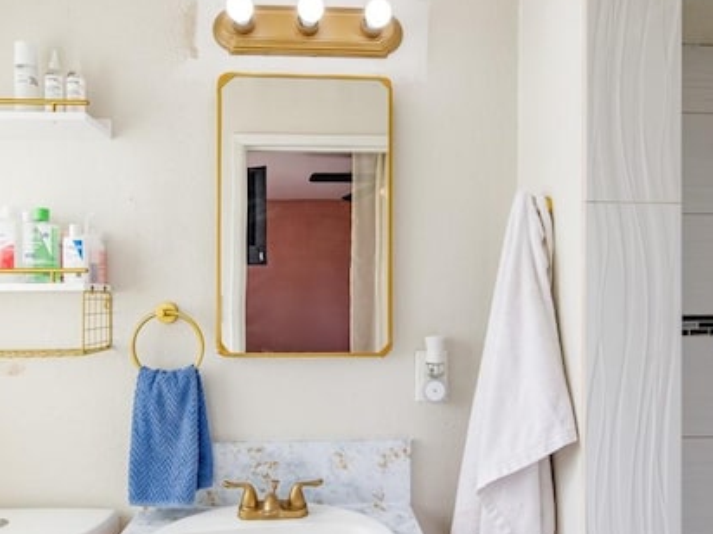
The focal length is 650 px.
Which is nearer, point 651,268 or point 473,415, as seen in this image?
point 651,268

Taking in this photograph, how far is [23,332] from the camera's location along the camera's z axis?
1469mm

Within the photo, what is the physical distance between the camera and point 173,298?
1503 millimetres

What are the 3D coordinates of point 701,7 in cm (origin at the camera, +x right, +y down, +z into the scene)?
(73, -55, 141)

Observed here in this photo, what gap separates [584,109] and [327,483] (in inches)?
38.5

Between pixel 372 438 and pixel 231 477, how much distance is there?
0.35 m

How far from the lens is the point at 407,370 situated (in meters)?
1.54

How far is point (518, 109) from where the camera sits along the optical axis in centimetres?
158

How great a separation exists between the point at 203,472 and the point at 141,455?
14cm

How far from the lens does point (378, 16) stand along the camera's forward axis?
147cm

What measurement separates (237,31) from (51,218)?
0.61m

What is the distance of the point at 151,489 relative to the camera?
1.39 metres

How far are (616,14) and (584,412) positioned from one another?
0.72 metres

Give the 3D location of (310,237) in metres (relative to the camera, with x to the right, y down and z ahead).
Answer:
(-0.11, -0.07, 1.51)

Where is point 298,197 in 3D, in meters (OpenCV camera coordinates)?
(-0.13, -0.16, 1.51)

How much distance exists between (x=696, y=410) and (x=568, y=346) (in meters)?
0.53

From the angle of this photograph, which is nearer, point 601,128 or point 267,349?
point 601,128

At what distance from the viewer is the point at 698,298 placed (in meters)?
1.57

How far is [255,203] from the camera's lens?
59.2 inches

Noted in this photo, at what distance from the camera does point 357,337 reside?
1519 millimetres

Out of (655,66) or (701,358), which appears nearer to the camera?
(655,66)
